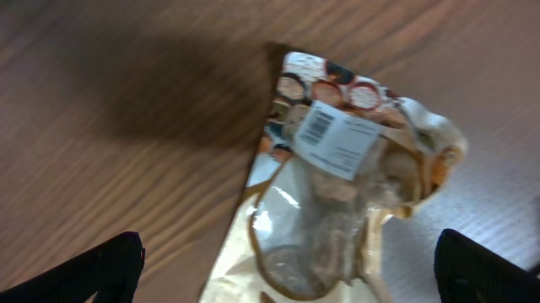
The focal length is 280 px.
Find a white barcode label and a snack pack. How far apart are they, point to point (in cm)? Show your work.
White barcode label: pixel (335, 140), depth ≈ 17.8 cm
Snack pack: pixel (338, 176), depth ≈ 16.9 cm
Difference in the image plane ≈ 2.2 cm
Depth difference = 17.8 − 16.9 = 0.9 cm
Total distance = √(difference in the image plane² + depth difference²) = √(2.2² + 0.9²) = 2.4 cm
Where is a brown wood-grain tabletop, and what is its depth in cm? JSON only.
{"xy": [126, 194], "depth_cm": 21.5}
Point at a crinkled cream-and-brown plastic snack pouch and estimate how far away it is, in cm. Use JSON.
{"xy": [338, 202], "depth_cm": 17.3}
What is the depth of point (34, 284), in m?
0.061
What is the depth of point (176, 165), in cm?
21.0
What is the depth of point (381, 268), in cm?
20.8
